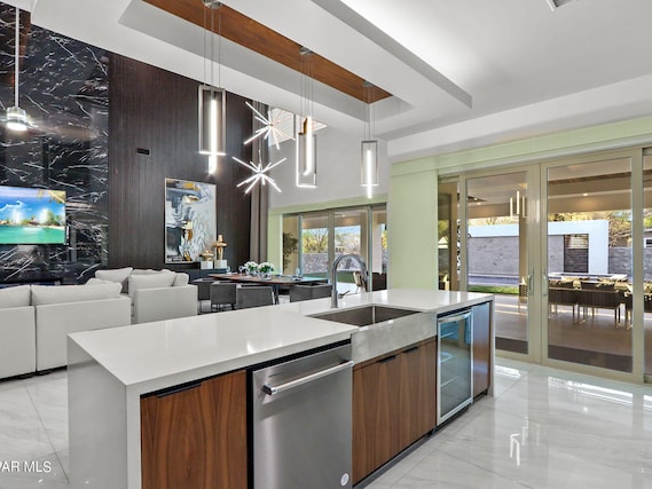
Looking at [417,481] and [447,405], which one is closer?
[417,481]

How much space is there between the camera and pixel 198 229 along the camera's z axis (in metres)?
8.73

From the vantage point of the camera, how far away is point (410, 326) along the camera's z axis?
2283mm

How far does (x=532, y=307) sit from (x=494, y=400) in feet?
5.11

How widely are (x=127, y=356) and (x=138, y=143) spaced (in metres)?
7.67

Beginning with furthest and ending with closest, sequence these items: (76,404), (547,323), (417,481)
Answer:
(547,323), (417,481), (76,404)

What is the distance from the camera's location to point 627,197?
376 cm

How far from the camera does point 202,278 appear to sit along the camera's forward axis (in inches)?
311

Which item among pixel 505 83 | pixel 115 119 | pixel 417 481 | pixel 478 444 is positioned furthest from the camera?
pixel 115 119

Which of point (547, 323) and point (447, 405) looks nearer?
point (447, 405)

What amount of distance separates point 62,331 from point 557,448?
4504 millimetres

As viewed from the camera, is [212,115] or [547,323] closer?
[212,115]

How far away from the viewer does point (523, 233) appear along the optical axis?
444 centimetres

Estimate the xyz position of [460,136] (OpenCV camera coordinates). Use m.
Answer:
(1.60, -1.28, 4.47)

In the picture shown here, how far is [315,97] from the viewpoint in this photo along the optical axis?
12.3ft

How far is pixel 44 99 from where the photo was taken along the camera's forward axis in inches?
269

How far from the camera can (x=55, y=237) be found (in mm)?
6846

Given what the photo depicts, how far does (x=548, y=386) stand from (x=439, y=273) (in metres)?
1.87

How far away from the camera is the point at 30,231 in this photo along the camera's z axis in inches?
262

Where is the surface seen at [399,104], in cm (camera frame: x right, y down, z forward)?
(80, -151, 409)

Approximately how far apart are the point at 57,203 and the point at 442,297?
22.8ft

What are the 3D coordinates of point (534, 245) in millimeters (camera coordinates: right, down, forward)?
(2399, 13, 4299)

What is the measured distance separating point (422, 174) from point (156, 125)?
600 cm
